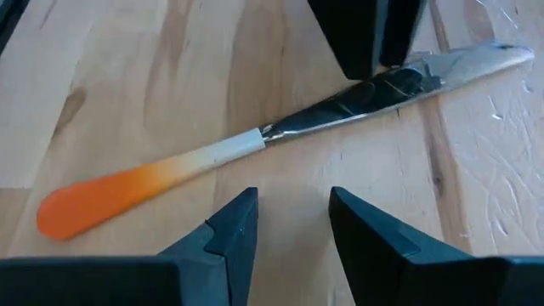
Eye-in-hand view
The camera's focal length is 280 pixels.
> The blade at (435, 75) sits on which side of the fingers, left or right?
Pretty sure it's right.
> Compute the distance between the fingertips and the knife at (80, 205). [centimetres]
That's about 9cm.
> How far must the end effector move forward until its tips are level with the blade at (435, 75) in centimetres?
That'd be 4cm.
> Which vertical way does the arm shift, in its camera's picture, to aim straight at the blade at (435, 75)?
Looks like up.
